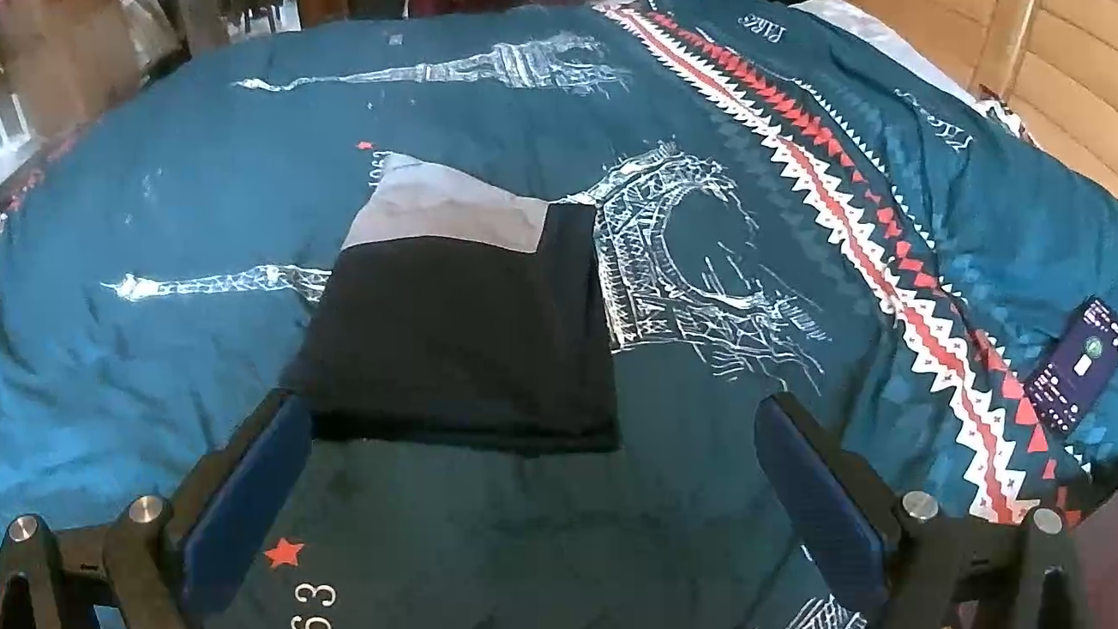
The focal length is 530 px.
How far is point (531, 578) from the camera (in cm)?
28.6
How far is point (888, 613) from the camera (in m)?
0.045
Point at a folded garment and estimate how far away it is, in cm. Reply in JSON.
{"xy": [462, 317], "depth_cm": 43.5}
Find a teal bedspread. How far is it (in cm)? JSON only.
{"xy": [213, 152], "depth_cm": 70.1}
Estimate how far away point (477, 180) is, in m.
0.645
